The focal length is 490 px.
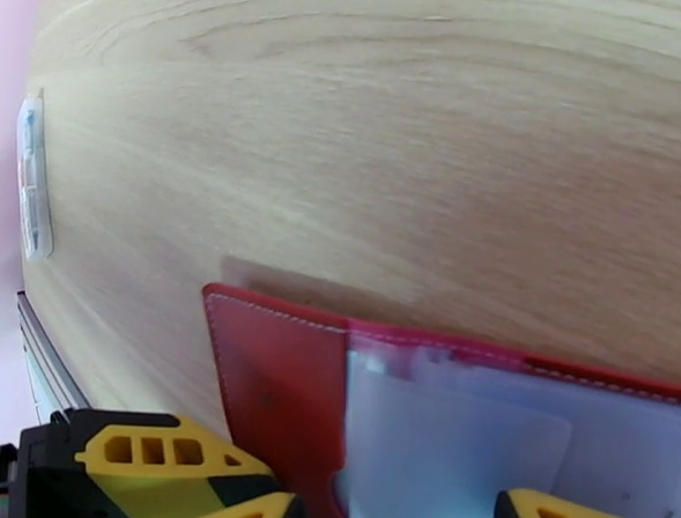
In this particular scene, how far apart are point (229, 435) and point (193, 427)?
0.015 metres

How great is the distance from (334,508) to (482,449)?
6.0 cm

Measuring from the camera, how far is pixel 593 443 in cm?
7.6

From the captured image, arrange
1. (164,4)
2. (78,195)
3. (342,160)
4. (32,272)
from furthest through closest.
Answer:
(32,272) → (78,195) → (164,4) → (342,160)

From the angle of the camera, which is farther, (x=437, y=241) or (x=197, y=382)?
(x=197, y=382)

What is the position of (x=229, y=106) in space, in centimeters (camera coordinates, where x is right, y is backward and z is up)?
(-3.5, -14.3, 4.7)

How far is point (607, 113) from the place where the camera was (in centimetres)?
7.4

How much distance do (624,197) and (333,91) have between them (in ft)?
0.237

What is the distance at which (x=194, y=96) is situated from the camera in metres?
0.155

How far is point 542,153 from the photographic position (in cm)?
8.4

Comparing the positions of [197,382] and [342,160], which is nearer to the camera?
[342,160]

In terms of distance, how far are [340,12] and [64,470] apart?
0.151m

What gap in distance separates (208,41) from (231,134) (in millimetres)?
37

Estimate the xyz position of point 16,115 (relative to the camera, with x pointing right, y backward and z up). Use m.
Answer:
(-0.355, -0.410, 0.155)

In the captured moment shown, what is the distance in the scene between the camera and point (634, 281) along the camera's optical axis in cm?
7.5

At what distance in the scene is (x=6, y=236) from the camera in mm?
451

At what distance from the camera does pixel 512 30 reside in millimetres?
83

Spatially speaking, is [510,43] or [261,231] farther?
[261,231]

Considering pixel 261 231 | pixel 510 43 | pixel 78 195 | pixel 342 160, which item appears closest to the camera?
pixel 510 43

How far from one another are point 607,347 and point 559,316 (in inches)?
0.46

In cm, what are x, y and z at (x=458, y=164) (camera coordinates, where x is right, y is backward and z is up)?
(2.4, -9.6, 1.9)

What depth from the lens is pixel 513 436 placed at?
86mm

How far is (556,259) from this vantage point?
85mm
